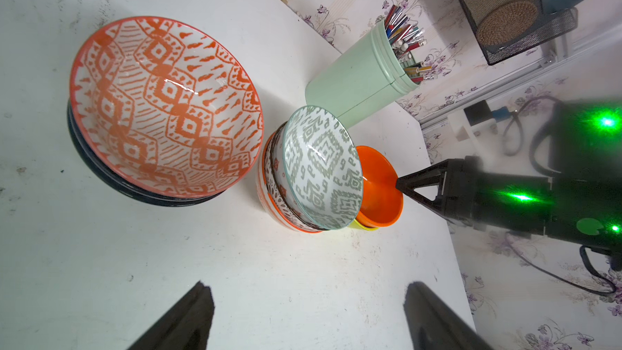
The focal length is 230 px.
In the end effector frame, what up/down move lines me up with the pen cup at <365, 80> in m? Use a full sentence.
Answer: In the gripper's frame, the pen cup at <365, 80> sits relative to its pointing line, up or down, at 0.034 metres up.
In the end effector's frame, what displacement reaches the orange-white patterned bowl at <168, 108> in m? Use a full sentence.
Answer: I can touch the orange-white patterned bowl at <168, 108> with my fingertips by moving 0.118 metres to the left, 0.037 metres up and 0.128 metres forward.
Sideways distance, fingertips to the pen cup at <365, 80> in m? Use a full sentence.
Answer: Lining my fingers up with the pen cup at <365, 80> takes a sideways move of 0.075 metres to the right.
how far ahead of the gripper tips is the pen cup at <365, 80> along its axis
Measure in m. Use a full sentence.
Answer: The along-axis distance from the fingertips to the pen cup at <365, 80> works out to 0.279 metres.
